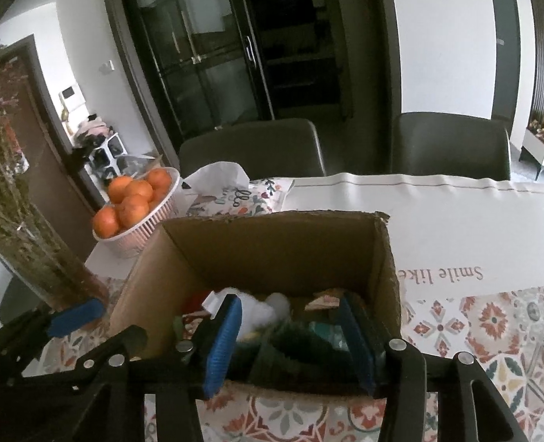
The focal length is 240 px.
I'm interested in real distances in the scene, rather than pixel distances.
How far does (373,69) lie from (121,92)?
5.273ft

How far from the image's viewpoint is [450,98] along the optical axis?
2.952 feet

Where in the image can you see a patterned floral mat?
(493,343)

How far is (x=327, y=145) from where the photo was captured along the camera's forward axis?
1.524 metres

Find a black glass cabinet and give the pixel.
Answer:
(215, 45)

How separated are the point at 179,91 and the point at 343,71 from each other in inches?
40.34

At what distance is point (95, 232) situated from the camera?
0.419 meters

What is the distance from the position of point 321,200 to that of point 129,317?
1.238 ft

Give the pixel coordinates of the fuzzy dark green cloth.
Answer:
[305,343]

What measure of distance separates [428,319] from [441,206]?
0.235 meters

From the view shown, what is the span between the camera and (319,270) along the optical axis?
0.255 m

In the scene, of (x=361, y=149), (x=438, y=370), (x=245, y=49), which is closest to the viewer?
(x=438, y=370)

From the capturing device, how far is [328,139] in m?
1.494

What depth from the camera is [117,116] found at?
4.551 ft

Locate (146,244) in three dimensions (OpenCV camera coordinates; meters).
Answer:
(-0.135, 0.023, 0.234)

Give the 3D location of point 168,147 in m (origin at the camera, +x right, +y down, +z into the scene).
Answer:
(-0.752, -0.539, 1.583)

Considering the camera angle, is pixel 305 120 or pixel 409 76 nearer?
pixel 305 120

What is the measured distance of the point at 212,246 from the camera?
265mm

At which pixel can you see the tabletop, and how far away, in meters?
(462, 225), 0.326 meters

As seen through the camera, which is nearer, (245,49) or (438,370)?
(438,370)

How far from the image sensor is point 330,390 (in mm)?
107
